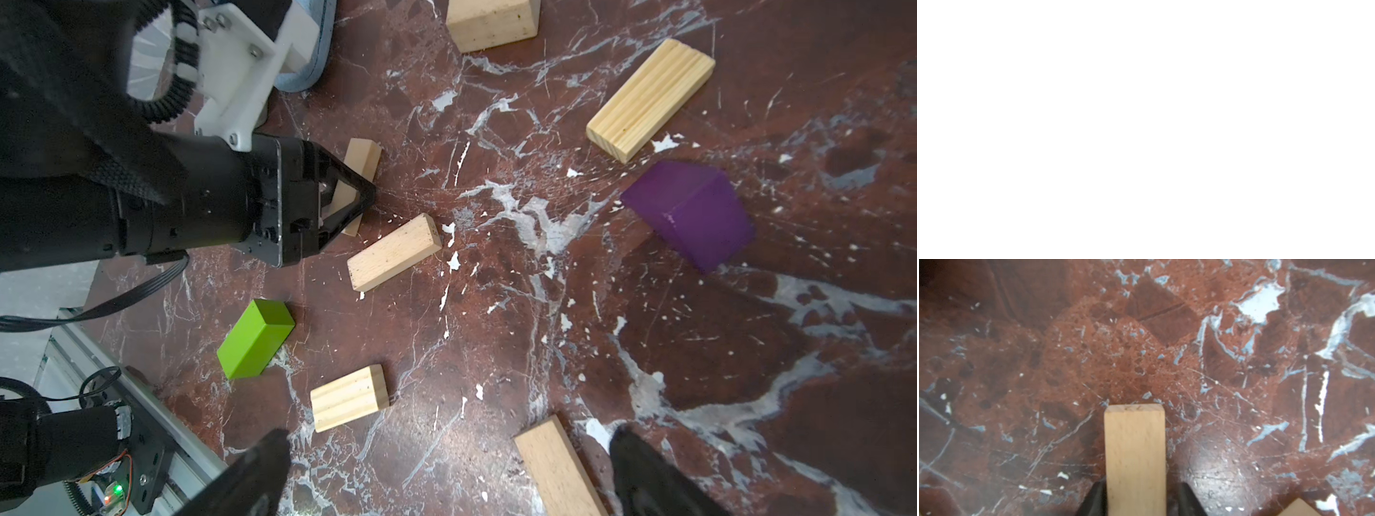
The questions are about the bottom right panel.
(1) In gripper coordinates, how is the tan block at x=1135, y=450 offset from the fingertips?
Solution: Left by 0.3 cm / up by 2.7 cm / forward by 0.0 cm
